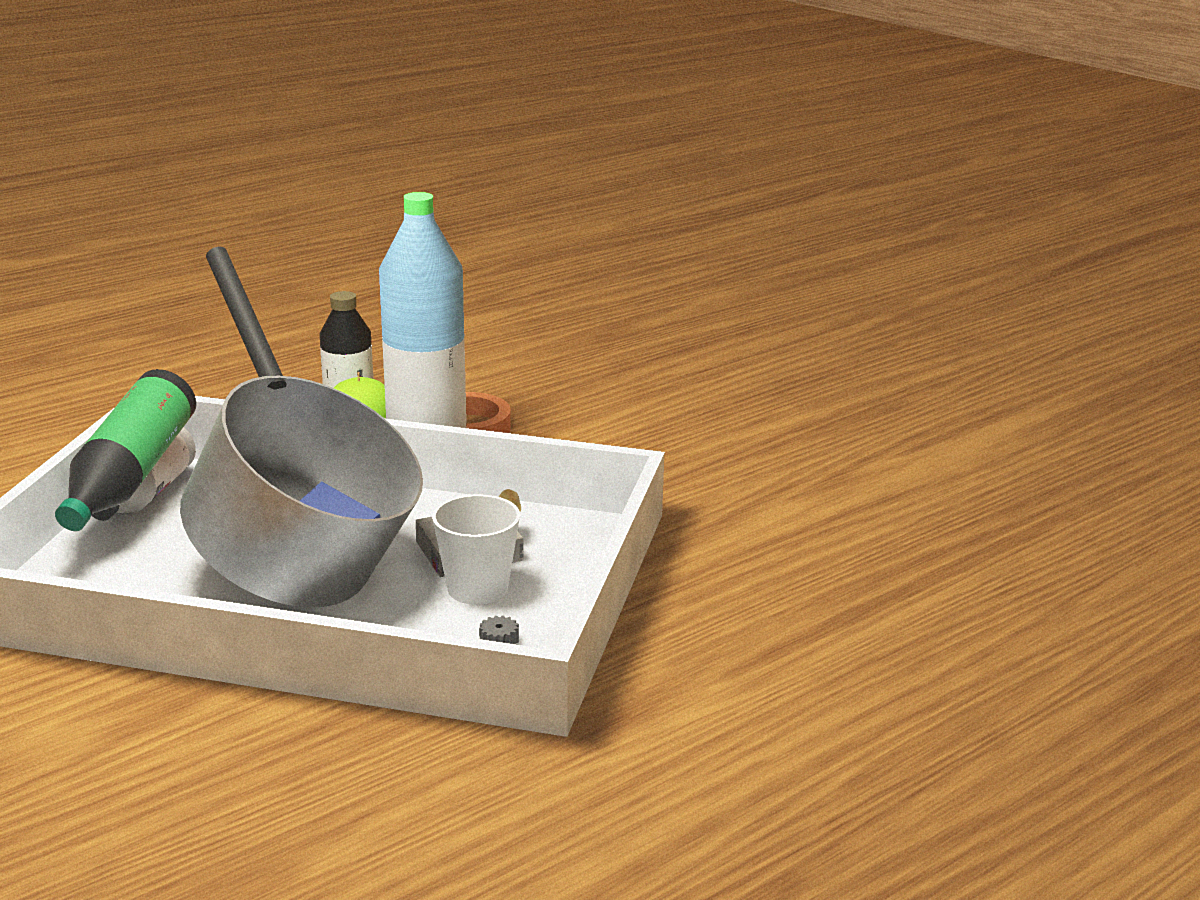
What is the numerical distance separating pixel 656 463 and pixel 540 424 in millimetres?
289

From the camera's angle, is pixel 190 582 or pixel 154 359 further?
pixel 154 359

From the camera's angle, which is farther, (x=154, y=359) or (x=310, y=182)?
(x=310, y=182)

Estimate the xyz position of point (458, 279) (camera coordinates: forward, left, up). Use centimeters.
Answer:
(163.3, 14.9, 17.9)

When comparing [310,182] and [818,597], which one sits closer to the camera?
[818,597]

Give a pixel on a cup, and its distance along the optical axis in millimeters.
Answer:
[476,556], 1444 millimeters

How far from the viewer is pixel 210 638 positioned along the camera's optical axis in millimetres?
1345

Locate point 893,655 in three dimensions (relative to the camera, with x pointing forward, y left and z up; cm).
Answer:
(141.7, -26.7, -18.7)

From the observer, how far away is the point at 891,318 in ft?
7.15

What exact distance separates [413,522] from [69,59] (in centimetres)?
240.2

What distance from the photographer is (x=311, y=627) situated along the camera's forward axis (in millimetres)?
1313

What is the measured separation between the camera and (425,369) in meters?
1.65

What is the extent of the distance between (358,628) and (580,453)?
1.299ft

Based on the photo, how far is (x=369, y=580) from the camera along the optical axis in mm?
1514

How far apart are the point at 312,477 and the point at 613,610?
13.97 inches

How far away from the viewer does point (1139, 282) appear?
2329mm

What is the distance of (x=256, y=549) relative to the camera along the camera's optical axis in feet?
4.57

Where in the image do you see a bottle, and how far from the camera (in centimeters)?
(126, 446), 152.6 centimeters

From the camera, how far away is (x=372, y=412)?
60.27 inches
